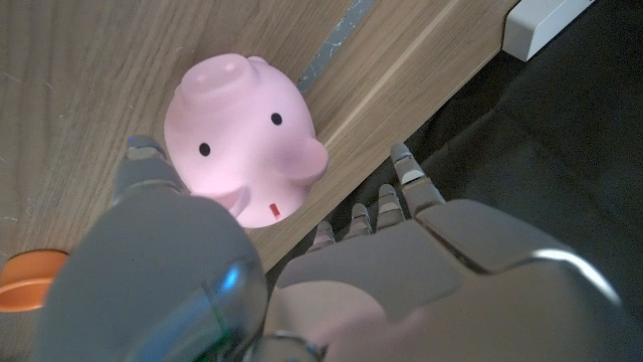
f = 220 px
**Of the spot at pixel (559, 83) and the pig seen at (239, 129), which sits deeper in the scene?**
spot at pixel (559, 83)

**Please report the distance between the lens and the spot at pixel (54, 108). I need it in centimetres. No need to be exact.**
17

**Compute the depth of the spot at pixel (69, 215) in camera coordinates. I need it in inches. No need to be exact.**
9

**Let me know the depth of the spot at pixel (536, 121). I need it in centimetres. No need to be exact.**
32

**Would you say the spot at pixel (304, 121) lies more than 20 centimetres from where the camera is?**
nope

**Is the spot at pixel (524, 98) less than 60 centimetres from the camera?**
yep

